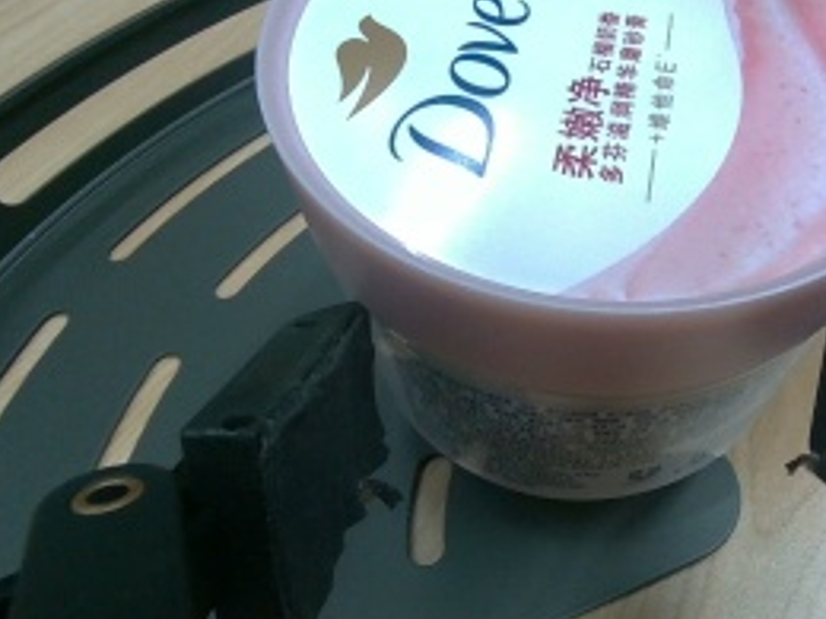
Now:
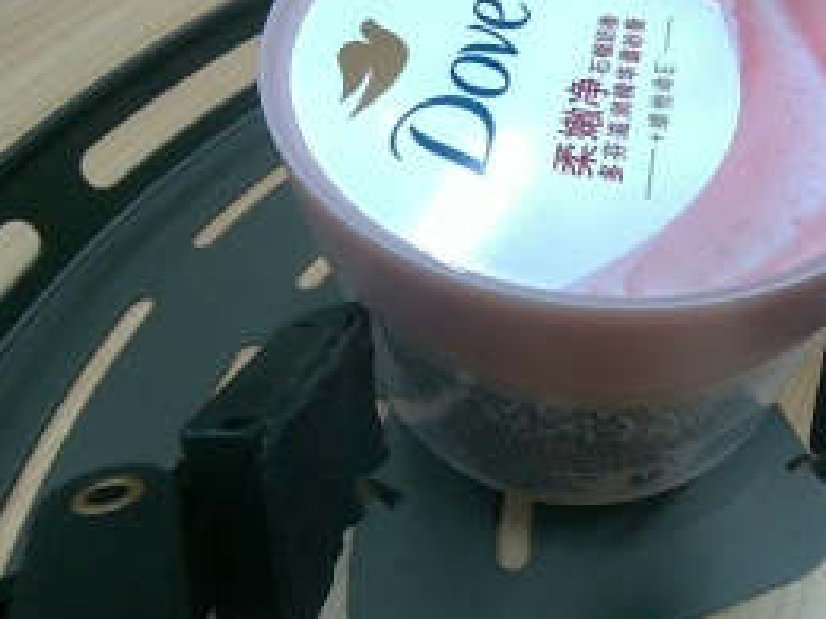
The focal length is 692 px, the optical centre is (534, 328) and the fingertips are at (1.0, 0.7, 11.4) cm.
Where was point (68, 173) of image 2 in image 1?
out of view
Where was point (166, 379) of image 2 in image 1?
[82, 394]
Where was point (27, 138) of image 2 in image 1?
out of view
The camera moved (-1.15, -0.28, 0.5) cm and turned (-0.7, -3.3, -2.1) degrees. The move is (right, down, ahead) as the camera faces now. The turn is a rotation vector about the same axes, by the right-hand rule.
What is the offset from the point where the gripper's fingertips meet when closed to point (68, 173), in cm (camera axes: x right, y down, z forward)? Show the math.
Same point in image 1: out of view, so can't triangulate
Estimated depth: about 19.5 cm
Right of the camera: about -13.3 cm
Down from the camera: about -4.4 cm
From the fingertips = (right, down, depth) - fingertips = (-13.3, -4.4, 19.5) - (1.0, 0.7, 11.4) = (-14.3, -5.1, 8.1) cm
Would closing now pinch that exact spot? no
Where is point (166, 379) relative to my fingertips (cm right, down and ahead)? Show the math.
Same point in image 1: (82, 394)
Lens distortion: small, but the parallax is too slight for a reliable depth
Estimated depth: about 18.3 cm
Right of the camera = (x - centre x) * depth / focal length = (166 - 534) * 18.3 / 692 = -9.7 cm
Down from the camera = (y - centre y) * depth / focal length = (379 - 328) * 18.3 / 692 = 1.3 cm
From the fingertips = (right, down, depth) - fingertips = (-9.7, 1.3, 18.3) - (1.0, 0.7, 11.4) = (-10.7, 0.6, 6.9) cm
Would closing now pinch that exact spot? no
